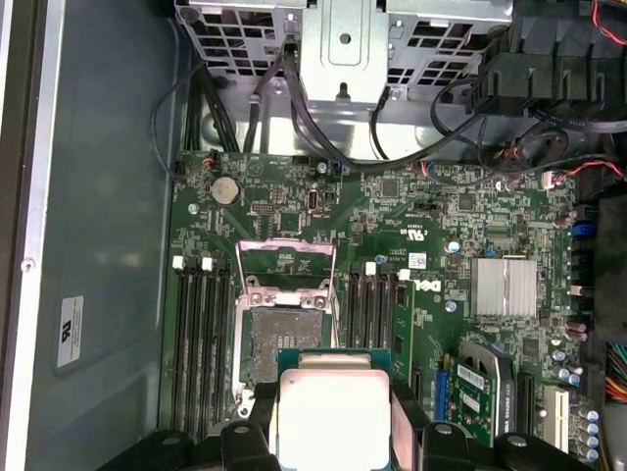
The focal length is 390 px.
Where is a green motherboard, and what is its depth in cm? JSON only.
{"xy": [408, 235], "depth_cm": 29.1}
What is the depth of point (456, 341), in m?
0.29
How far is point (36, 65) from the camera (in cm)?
14.2
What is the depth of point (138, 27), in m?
0.22
